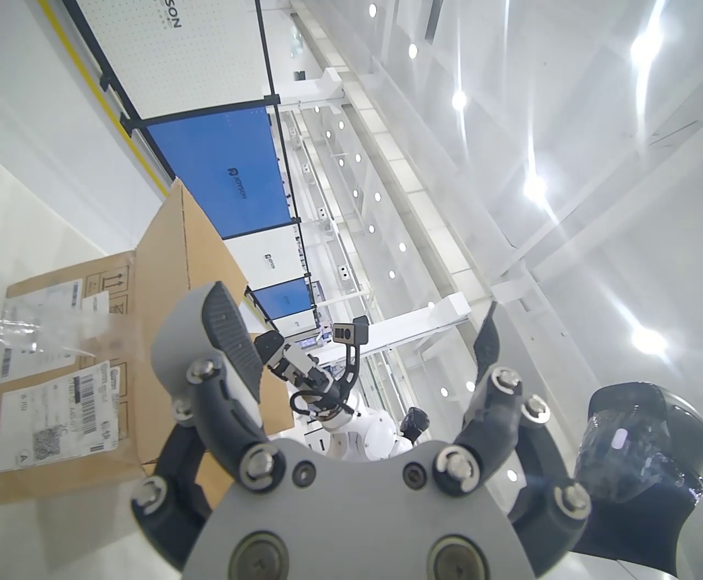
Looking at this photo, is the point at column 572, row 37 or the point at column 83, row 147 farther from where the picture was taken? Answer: The point at column 572, row 37.
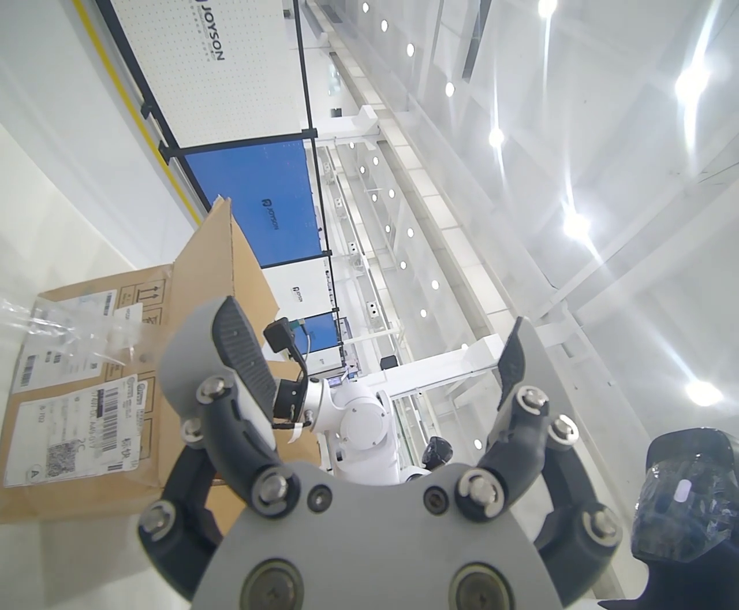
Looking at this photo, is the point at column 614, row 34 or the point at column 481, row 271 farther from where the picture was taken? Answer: The point at column 481, row 271.
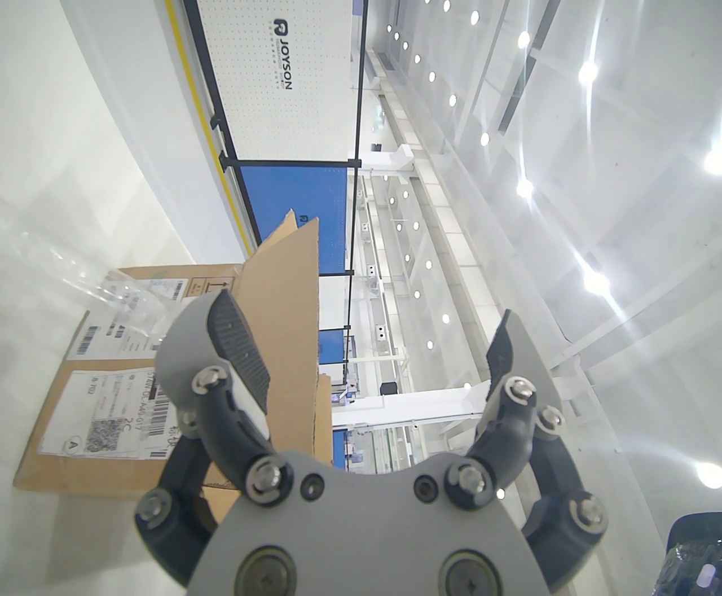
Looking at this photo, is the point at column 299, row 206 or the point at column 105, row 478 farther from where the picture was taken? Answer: The point at column 299, row 206.
